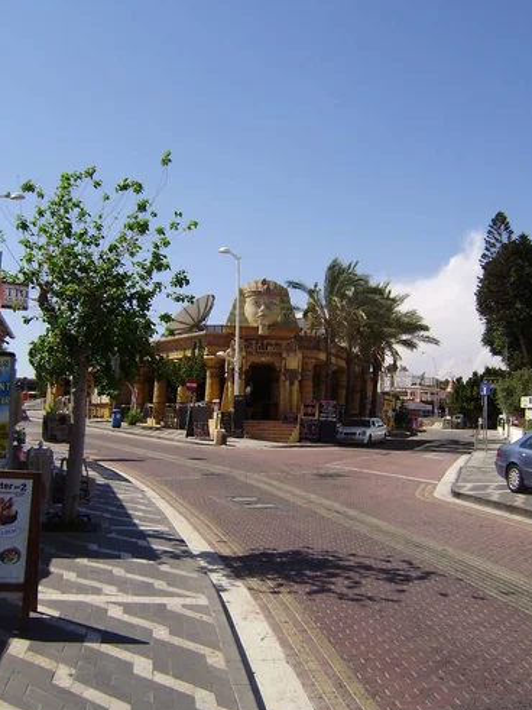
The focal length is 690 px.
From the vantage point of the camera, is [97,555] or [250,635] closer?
[250,635]

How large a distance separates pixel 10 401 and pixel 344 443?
28111 mm

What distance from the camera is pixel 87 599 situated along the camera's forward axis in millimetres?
6306

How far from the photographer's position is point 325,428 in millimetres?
36311

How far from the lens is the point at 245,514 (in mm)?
11996

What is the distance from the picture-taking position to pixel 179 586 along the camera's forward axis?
7037 mm

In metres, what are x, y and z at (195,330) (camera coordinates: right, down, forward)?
(-4.90, -1.70, 48.41)

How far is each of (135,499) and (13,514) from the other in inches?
297

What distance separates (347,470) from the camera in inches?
817

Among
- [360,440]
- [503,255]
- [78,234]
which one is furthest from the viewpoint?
[503,255]

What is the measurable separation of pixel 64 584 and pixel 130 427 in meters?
38.0

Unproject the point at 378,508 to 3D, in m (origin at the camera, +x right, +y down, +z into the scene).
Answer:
(2.11, 2.89, 12.95)

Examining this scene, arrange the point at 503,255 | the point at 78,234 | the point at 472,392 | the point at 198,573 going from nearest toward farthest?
the point at 198,573, the point at 78,234, the point at 503,255, the point at 472,392

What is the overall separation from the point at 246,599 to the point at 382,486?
34.1 feet

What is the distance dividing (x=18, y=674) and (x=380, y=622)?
10.1 feet

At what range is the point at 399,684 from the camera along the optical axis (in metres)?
4.72

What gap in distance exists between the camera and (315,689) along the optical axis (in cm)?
468

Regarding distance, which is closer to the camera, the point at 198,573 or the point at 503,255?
the point at 198,573

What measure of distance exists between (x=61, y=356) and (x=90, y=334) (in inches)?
23.9

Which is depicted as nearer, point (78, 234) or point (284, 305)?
point (78, 234)

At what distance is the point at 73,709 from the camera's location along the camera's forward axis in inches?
158

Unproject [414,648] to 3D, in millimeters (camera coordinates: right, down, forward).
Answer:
(1168, 2313, 5394)

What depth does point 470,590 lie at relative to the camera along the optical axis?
7121mm
